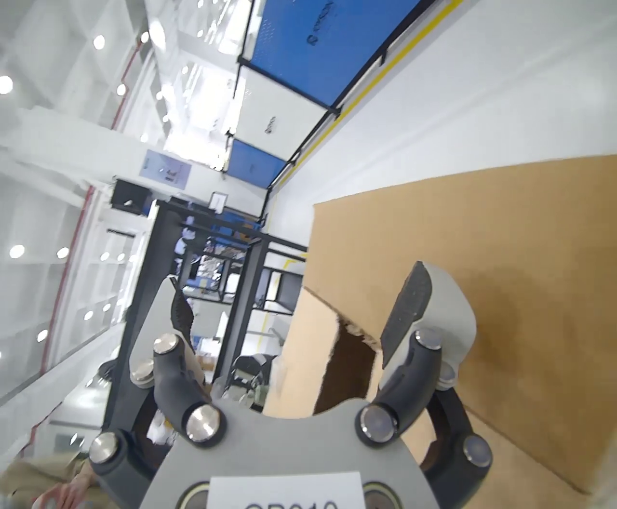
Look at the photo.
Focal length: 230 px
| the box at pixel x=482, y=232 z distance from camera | 11.1 centimetres |
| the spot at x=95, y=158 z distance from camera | 290.1 centimetres |
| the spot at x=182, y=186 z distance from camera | 320.5 centimetres |
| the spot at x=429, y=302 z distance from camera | 7.8 centimetres |
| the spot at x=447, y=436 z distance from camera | 6.9 centimetres |
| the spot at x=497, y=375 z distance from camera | 9.7 centimetres |
